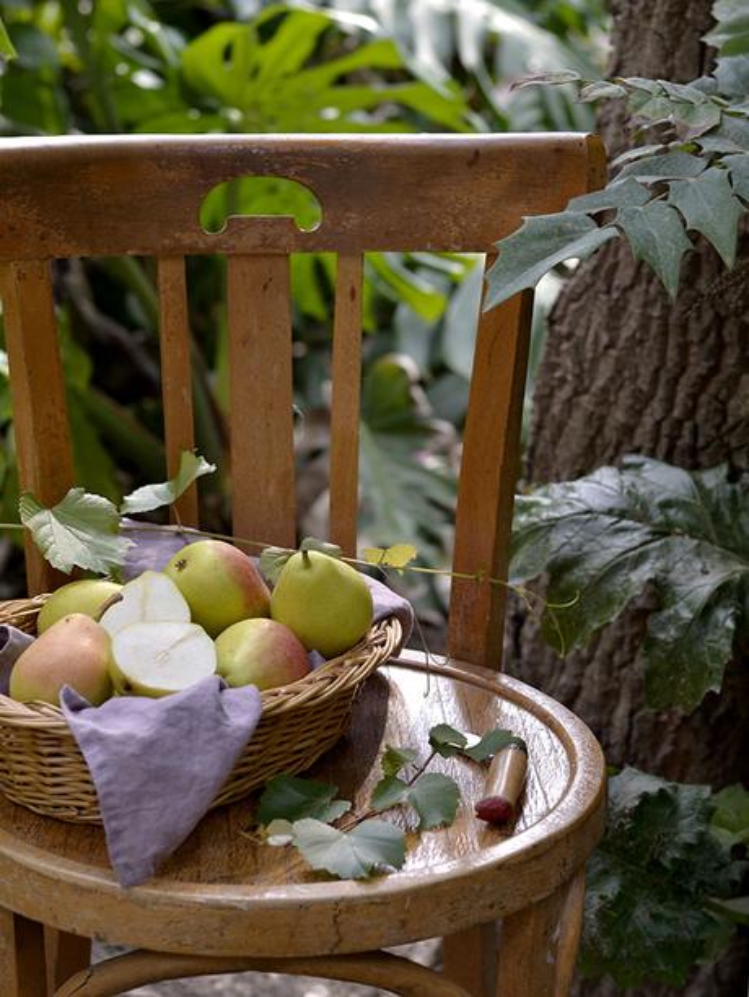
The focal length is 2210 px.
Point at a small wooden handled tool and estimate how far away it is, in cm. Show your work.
Location: (503, 784)
Edges: (490, 823), (520, 739)
Apparent size = sqrt((520 - 490)^2 + (823 - 739)^2) = 89 px
Actual size: about 6.7 cm
Distance from the camera = focal length * actual size / apparent size = 2210 * 6.7 / 89 = 166.4 cm
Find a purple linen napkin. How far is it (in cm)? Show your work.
Location: (160, 765)
Edges: (109, 857), (217, 675)
Apparent size = sqrt((217 - 109)^2 + (857 - 675)^2) = 212 px
Actual size: about 14.7 cm
Distance from the camera = focal length * actual size / apparent size = 2210 * 14.7 / 212 = 153.2 cm
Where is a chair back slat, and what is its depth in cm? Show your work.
Location: (487, 480)
Edges: (474, 662), (507, 301)
Apparent size = sqrt((507 - 474)^2 + (662 - 301)^2) = 363 px
Actual size: about 31.3 cm
Distance from the camera = focal length * actual size / apparent size = 2210 * 31.3 / 363 = 190.6 cm
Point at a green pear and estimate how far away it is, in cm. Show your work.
Location: (323, 602)
Edges: (285, 563), (357, 641)
Apparent size = sqrt((357 - 285)^2 + (641 - 563)^2) = 106 px
Actual size: about 8.0 cm
Distance from the camera = focal length * actual size / apparent size = 2210 * 8.0 / 106 = 166.8 cm
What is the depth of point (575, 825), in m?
1.622
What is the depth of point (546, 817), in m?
1.632
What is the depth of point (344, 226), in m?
1.890
